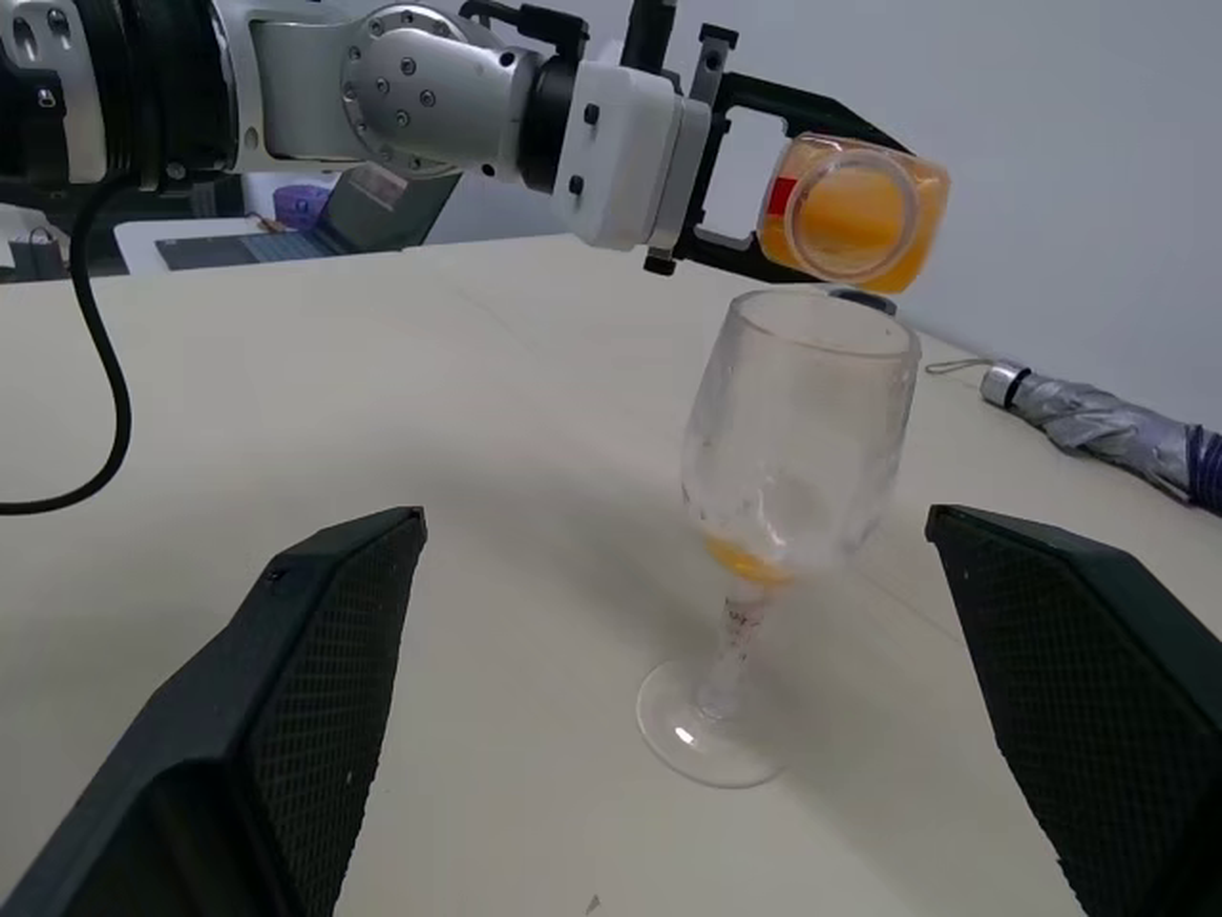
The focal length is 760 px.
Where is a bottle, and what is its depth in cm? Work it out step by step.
Location: (850, 214)
Endpoints: (771, 185), (933, 239)
Size in pixels = sqrt((933 - 771)**2 + (239 - 185)**2) = 171 px
Real size ~ 4.9 cm
Depth = focal length * real size / size in pixels = 760 * 4.9 / 171 = 21.8 cm
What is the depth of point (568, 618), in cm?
35.4
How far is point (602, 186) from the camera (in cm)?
23.8
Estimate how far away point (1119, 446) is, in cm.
54.0
